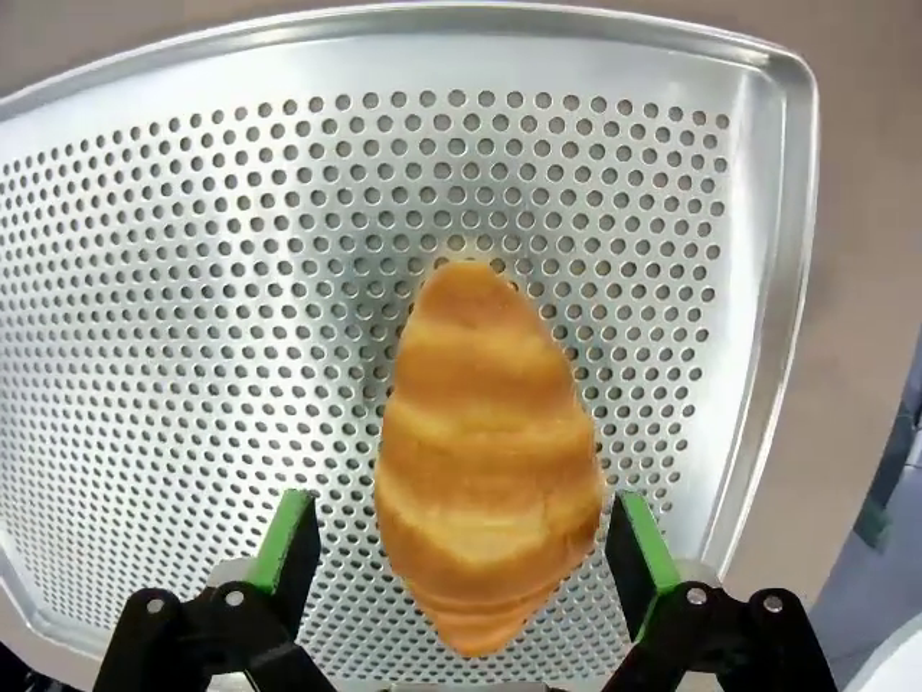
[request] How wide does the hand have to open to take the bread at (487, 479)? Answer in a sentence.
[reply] For the bread at (487, 479), the width is 5.9 centimeters.
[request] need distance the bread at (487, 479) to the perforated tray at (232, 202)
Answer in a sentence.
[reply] In the real scene, the bread at (487, 479) and the perforated tray at (232, 202) are separated by 11.2 centimeters, point to point.
